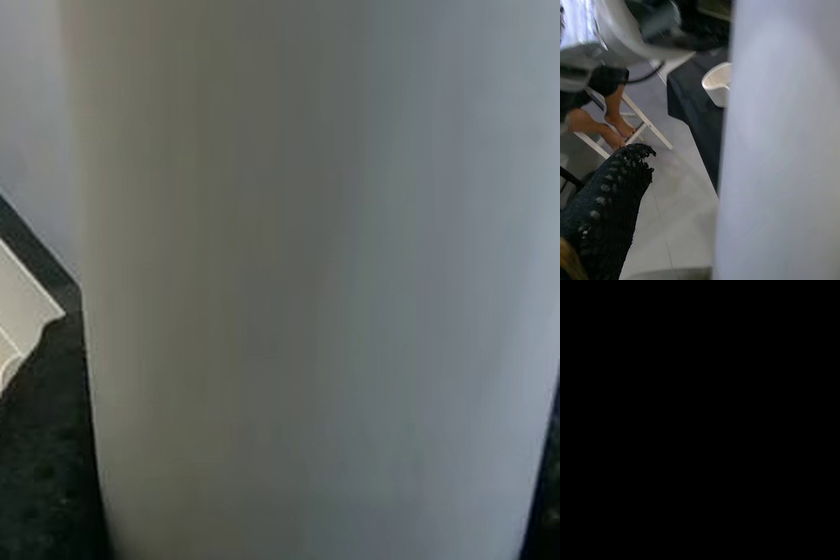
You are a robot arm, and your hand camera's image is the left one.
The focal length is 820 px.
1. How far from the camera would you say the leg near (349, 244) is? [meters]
0.055 m.
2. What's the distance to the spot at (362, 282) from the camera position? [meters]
0.055 m.
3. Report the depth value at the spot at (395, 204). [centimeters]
5.5 cm.
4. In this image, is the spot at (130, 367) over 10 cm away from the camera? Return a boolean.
False
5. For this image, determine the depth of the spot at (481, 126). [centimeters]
5.5 cm.
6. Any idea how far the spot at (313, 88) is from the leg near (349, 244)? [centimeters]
1.1 cm.
